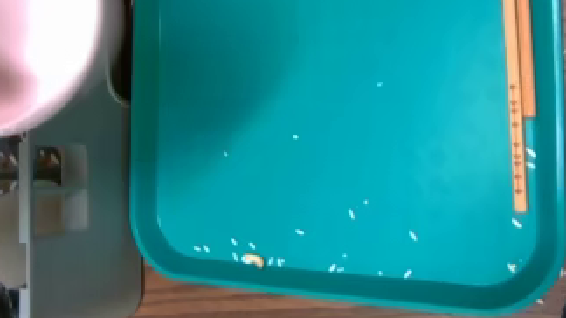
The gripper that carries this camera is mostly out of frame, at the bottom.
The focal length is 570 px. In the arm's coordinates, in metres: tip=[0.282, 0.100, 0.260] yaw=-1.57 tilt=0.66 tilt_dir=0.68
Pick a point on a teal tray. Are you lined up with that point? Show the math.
Teal tray: at (320, 135)
Spot straight below the gripper: (482, 196)
Offset right in the image ~ -0.104 m
Offset up in the image ~ 0.037 m
Image right, in the arm's axes = (cos(yaw), sin(yaw)) = (cos(-1.57), sin(-1.57)) = (0.001, -1.000)
Image up, in the arm's axes = (-sin(yaw), cos(yaw)) = (1.000, 0.001)
Move = offset right * image right + offset up * image up = -0.104 * (0.001, -1.000) + 0.037 * (1.000, 0.001) = (0.037, 0.104) m
Goal = tip + move = (0.282, 0.100) + (0.037, 0.104) = (0.319, 0.204) m
Distance to move = sqrt(0.037**2 + 0.104**2) = 0.110 m
Lined up (within 0.02 m)? 0.110 >= 0.02, so no
